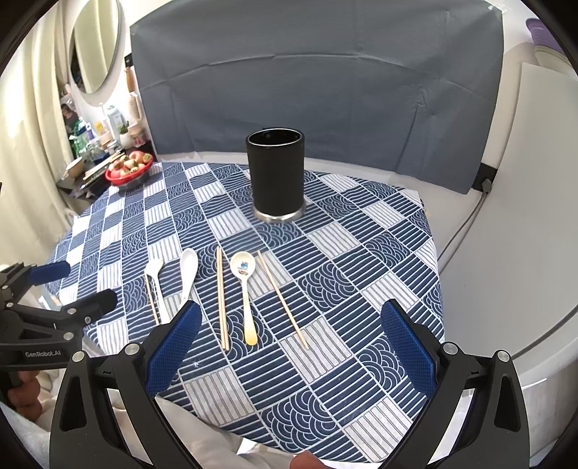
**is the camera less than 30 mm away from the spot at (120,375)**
no

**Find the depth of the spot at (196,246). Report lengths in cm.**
approx. 40.7 cm

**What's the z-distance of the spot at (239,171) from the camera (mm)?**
approx. 600 mm

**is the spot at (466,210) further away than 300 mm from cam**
yes

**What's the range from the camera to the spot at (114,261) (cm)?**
approx. 38.1 cm

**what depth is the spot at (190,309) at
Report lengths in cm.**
approx. 9.6 cm

